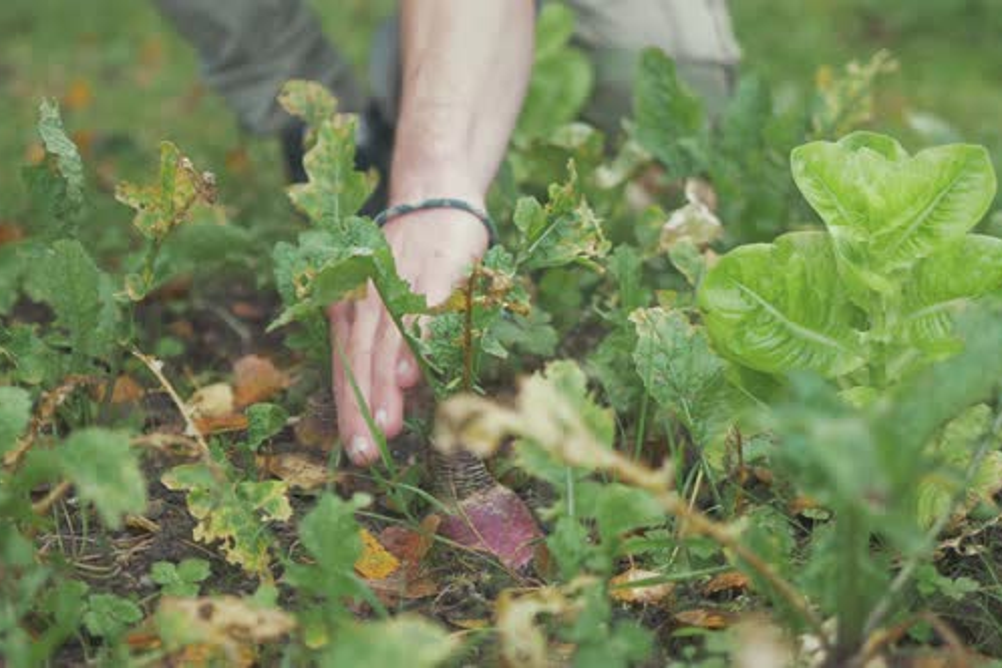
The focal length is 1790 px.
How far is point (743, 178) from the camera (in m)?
1.255
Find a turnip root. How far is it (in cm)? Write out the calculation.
Location: (483, 512)
Opposite edges: (433, 455), (530, 560)
Apparent size = √((530 - 433)² + (560 - 455)²) = 143 px
Real size ≈ 7.8 cm
Distance from the camera = focal length × real size / apparent size = 1790 × 7.8 / 143 = 97.6 cm
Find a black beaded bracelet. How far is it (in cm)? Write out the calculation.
Location: (439, 206)
Opposite edges: (379, 214), (491, 220)
Apparent size = √((491 - 379)² + (220 - 214)²) = 112 px
Real size ≈ 7.0 cm
Distance from the camera = focal length × real size / apparent size = 1790 × 7.0 / 112 = 111.9 cm
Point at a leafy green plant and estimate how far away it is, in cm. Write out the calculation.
Location: (864, 266)
Opposite edges: (719, 351), (992, 182)
Apparent size = √((992 - 719)² + (351 - 182)²) = 321 px
Real size ≈ 17.5 cm
Distance from the camera = focal length × real size / apparent size = 1790 × 17.5 / 321 = 97.6 cm
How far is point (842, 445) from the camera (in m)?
0.739
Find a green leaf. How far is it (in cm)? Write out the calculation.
Location: (892, 200)
Opposite edges: (807, 200), (990, 200)
Apparent size = 990 - 807 = 183 px
Real size ≈ 10.0 cm
Distance from the camera = focal length × real size / apparent size = 1790 × 10.0 / 183 = 97.8 cm
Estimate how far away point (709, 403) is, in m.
0.983
